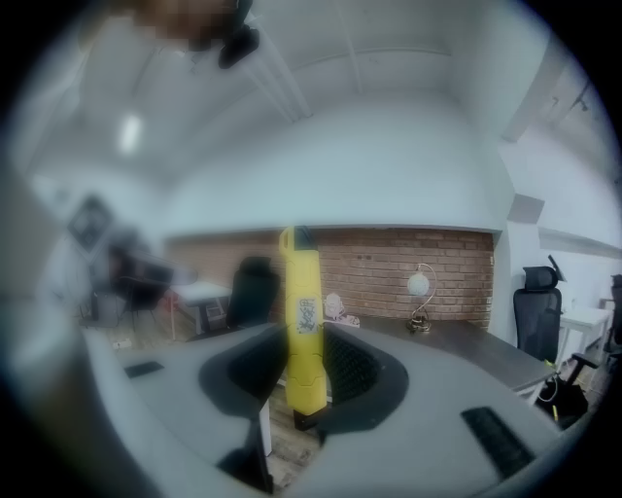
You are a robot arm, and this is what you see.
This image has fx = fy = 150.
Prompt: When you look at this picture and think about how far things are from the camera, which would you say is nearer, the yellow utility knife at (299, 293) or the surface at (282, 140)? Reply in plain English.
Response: Pretty sure it's the yellow utility knife at (299, 293).

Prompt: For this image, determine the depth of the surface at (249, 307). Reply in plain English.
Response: Depth: 1.150 m.

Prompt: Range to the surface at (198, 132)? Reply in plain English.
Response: Somewhere near 1.753 m.

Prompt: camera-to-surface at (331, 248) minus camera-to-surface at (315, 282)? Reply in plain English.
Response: Just about 1.079 m.

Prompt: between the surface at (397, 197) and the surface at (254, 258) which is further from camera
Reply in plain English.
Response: I'd go with the surface at (254, 258).

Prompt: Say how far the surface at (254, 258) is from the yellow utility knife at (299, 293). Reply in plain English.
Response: Estimated: 1.288 m.

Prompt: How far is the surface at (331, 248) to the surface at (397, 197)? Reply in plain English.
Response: Around 0.625 m, point to point.

